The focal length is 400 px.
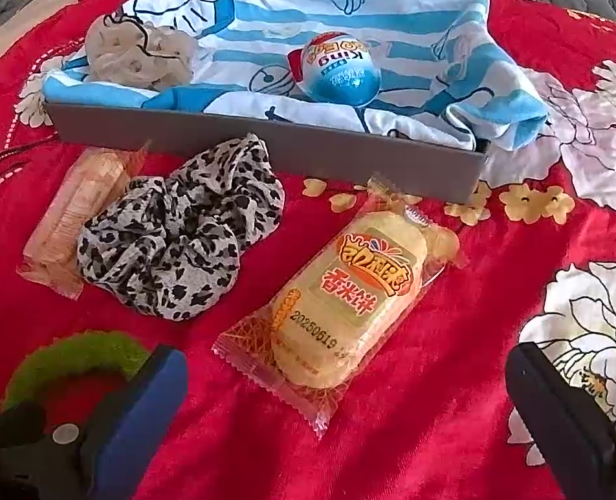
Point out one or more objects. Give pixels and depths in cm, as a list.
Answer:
- beige scrunchie (140, 54): 21.9 cm
- red blanket (385, 494): 12.6 cm
- yellow rice-cracker pack (353, 300): 14.9 cm
- foil egg (340, 67): 20.7 cm
- blue striped cloth (405, 9): 29.2 cm
- grey tray (288, 148): 20.7 cm

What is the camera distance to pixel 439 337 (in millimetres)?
161

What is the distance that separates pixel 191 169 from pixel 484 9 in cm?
24.4

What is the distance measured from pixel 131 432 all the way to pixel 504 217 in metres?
0.19

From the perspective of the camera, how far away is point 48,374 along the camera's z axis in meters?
0.14

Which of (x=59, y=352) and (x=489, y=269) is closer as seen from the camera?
(x=59, y=352)

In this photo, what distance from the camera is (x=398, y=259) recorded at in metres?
0.16

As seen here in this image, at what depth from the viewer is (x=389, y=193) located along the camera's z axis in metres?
0.21

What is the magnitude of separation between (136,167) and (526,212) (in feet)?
0.73

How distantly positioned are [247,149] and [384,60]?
15.8cm

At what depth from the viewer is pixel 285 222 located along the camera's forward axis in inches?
7.88

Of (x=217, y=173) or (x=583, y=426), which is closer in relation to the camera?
(x=583, y=426)

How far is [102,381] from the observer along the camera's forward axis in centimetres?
15.0

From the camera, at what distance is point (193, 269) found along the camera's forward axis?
160 mm

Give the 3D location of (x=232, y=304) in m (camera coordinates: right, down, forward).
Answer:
(-0.033, 0.024, 0.173)

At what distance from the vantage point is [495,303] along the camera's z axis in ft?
0.54

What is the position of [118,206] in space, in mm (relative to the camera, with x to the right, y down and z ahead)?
(-82, -18, 156)

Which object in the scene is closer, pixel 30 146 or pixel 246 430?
pixel 246 430
